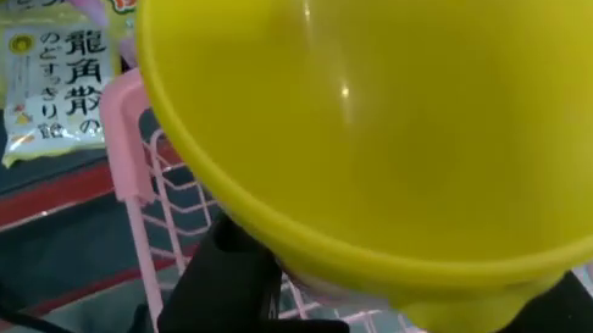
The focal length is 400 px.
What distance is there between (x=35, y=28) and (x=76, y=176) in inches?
7.20

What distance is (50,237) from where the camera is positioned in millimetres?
842

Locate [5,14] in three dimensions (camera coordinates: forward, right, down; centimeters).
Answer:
(49.1, -34.3, -18.1)

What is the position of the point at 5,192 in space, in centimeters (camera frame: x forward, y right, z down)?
(46.1, -31.6, 2.7)

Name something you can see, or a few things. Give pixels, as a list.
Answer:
- yellow lid (414, 110)

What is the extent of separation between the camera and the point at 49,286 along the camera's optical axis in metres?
0.824

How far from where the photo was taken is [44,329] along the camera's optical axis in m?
0.849

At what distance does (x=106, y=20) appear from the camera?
39.4 centimetres

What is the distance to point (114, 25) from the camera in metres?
0.399

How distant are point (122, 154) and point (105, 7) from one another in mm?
219

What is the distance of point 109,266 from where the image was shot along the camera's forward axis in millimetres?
829

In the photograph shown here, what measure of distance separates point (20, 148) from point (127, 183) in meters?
0.303

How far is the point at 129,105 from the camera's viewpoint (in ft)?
0.843

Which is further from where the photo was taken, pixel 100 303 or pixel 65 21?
pixel 100 303

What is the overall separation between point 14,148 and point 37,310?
1.685 feet

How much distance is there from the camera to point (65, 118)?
45.8cm

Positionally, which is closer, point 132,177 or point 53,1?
point 132,177

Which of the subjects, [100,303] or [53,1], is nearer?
[53,1]
